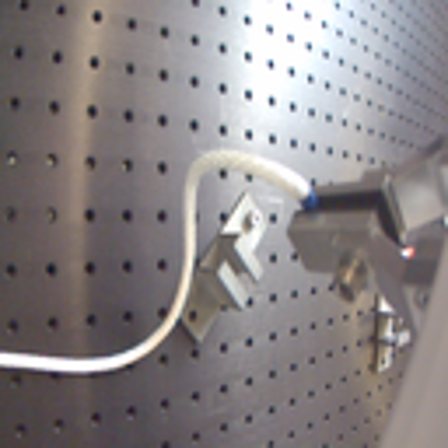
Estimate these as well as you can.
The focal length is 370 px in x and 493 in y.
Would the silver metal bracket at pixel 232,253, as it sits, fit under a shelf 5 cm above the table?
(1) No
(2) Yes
(2)
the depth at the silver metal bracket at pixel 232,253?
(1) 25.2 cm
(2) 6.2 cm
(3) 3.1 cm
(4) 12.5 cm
(1)
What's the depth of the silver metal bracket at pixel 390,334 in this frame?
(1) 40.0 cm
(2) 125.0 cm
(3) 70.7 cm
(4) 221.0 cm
(1)
